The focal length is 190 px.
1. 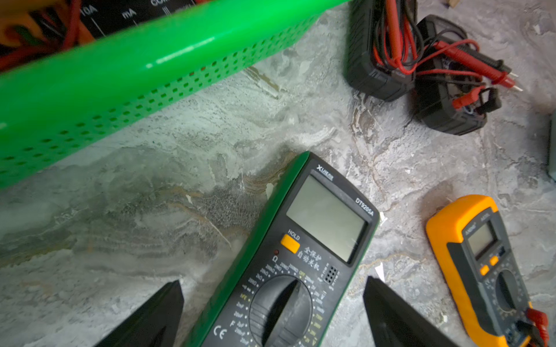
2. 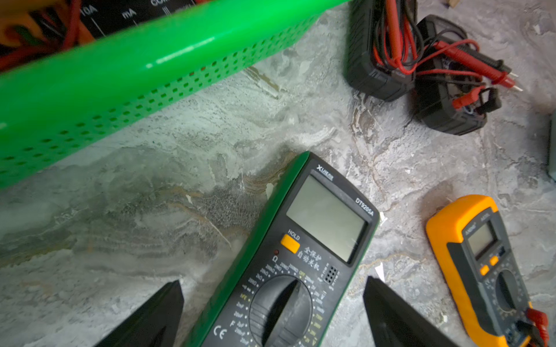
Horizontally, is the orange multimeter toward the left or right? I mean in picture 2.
right
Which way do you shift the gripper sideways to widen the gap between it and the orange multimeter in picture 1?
left
